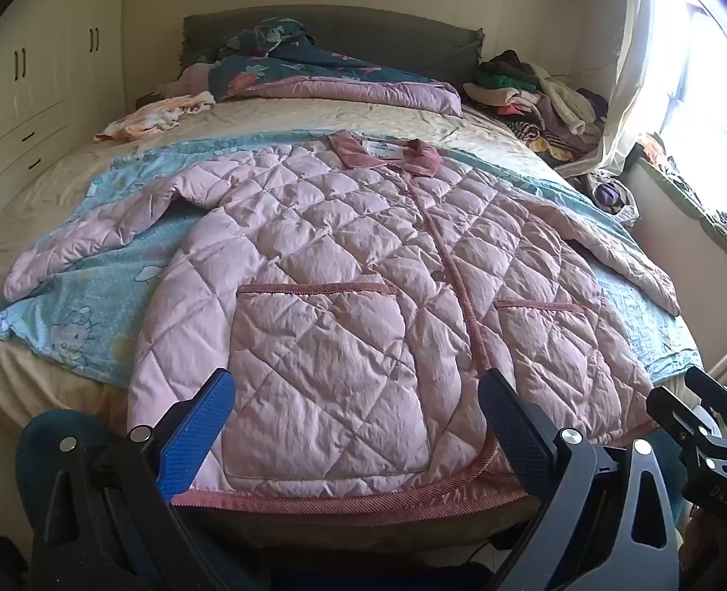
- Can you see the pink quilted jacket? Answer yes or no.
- Yes.
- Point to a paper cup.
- Not in the image.
